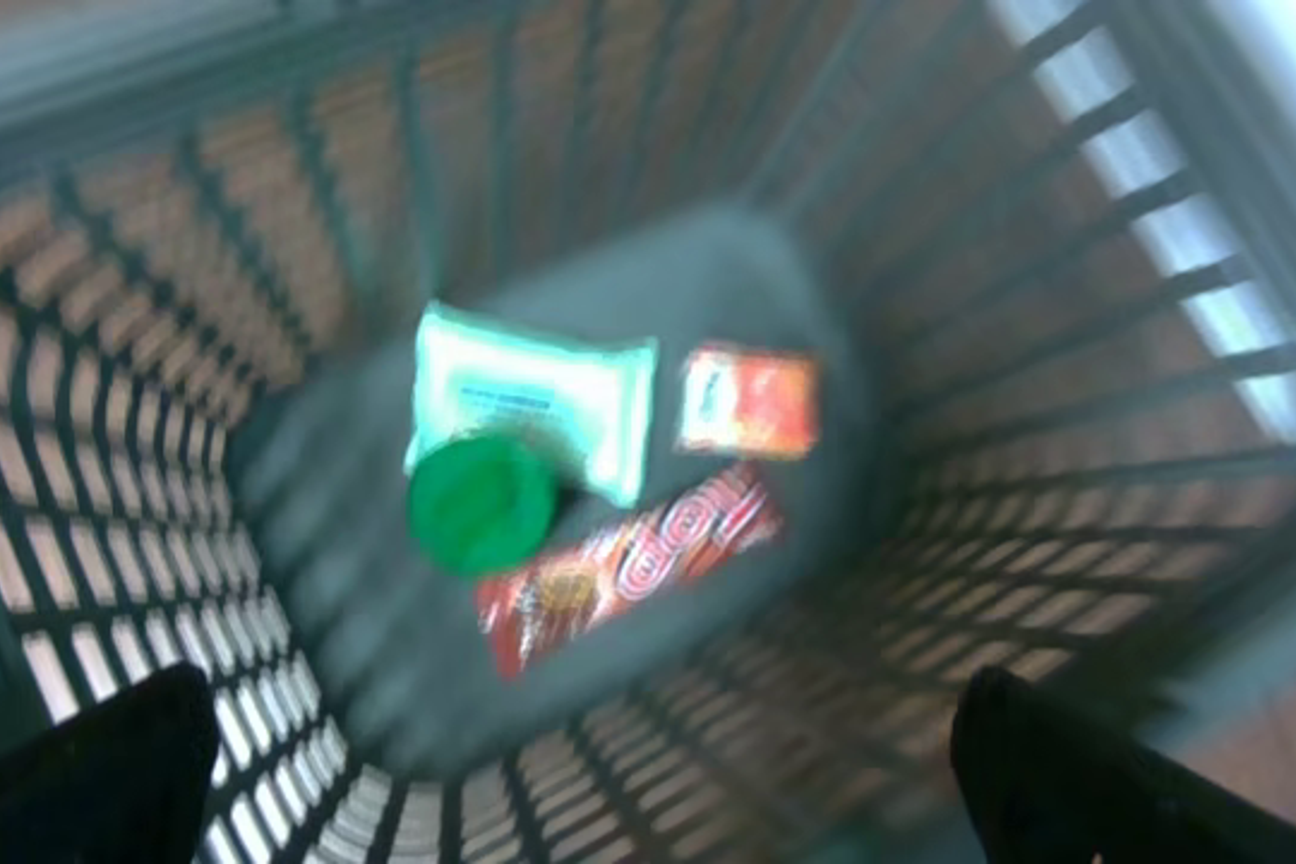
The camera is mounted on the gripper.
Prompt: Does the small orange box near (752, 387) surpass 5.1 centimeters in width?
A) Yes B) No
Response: A)

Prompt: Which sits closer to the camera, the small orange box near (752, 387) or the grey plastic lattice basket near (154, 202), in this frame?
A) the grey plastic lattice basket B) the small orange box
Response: A)

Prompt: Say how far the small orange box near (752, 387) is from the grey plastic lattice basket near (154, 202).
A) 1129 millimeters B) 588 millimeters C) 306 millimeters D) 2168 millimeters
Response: C)

